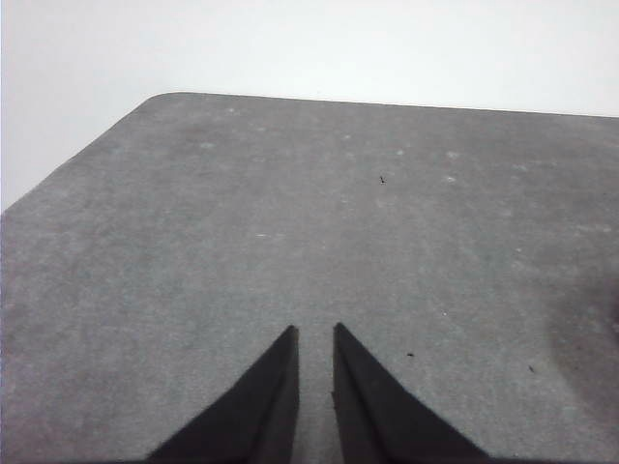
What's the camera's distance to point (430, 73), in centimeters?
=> 70.3 centimeters.
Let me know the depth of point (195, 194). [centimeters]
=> 43.9 centimeters.
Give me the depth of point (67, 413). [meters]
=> 0.232 meters.
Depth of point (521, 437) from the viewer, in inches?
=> 9.1 inches.
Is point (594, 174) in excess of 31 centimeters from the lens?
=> Yep.
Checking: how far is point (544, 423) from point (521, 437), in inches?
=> 0.7 inches.
